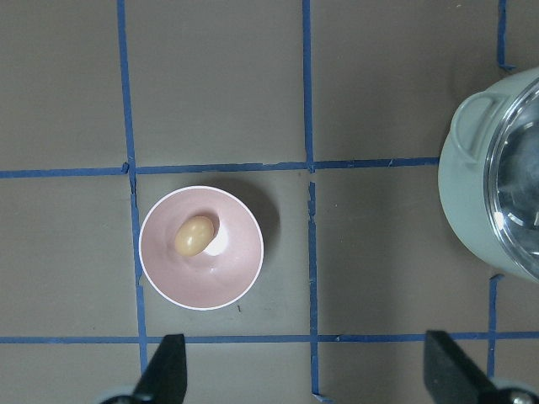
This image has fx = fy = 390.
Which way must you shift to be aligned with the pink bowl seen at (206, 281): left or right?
left
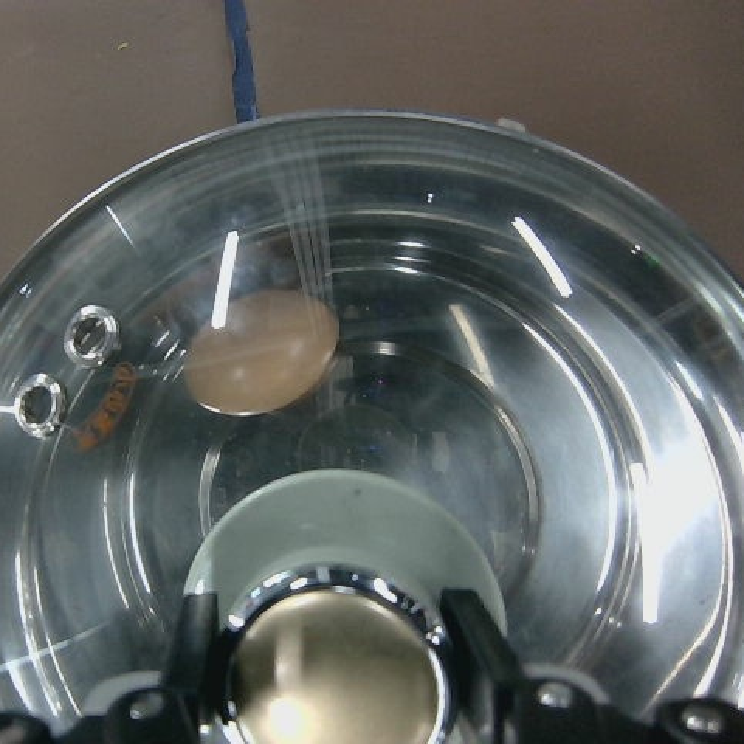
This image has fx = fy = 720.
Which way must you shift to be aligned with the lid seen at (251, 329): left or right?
left
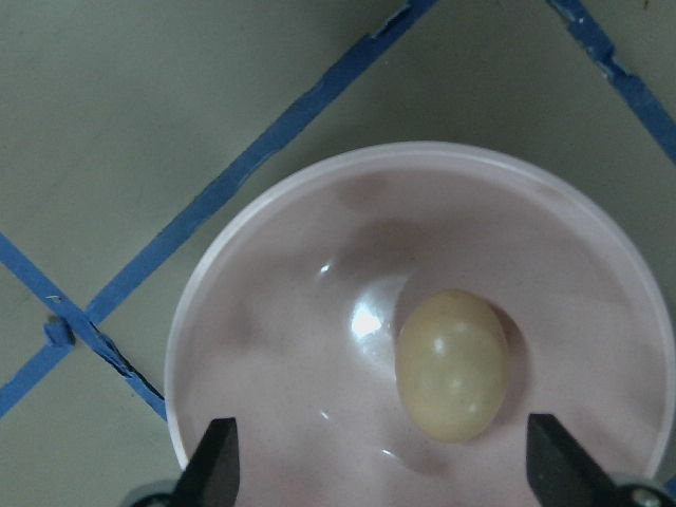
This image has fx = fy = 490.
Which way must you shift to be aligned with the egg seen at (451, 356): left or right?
right
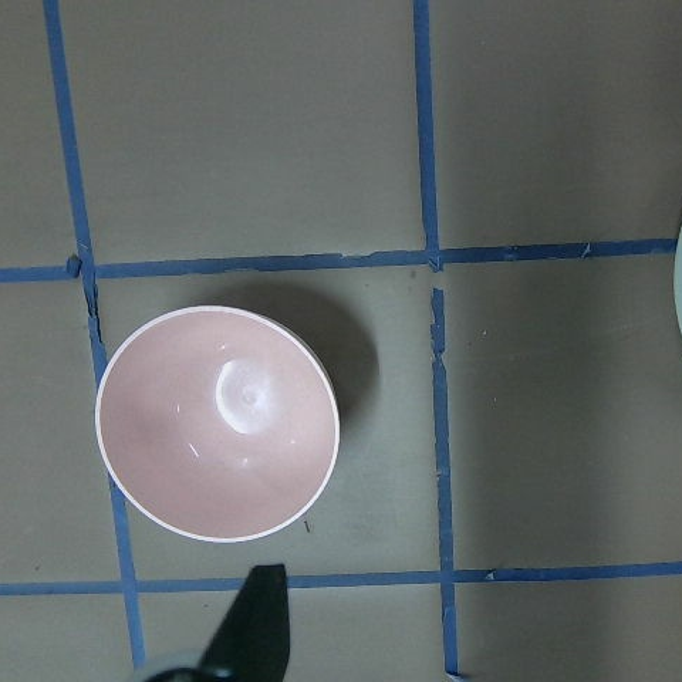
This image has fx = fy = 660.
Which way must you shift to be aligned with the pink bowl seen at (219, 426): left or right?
left
